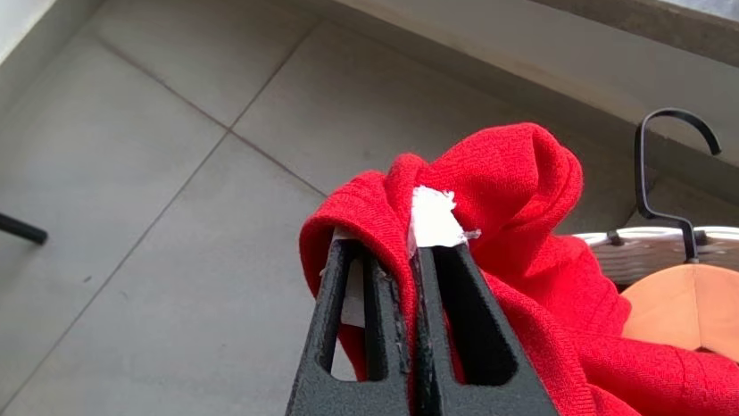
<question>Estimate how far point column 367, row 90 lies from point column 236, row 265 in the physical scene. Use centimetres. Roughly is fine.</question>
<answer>around 34 centimetres</answer>
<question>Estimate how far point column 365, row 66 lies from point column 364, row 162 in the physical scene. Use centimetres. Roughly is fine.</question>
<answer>around 17 centimetres</answer>
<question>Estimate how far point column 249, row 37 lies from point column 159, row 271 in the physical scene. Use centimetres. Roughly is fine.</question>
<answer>around 46 centimetres</answer>
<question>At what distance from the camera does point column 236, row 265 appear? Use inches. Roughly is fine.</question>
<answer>around 35 inches</answer>
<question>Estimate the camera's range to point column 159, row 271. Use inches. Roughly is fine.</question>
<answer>around 37 inches</answer>
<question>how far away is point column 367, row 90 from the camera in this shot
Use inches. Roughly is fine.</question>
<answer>around 36 inches</answer>
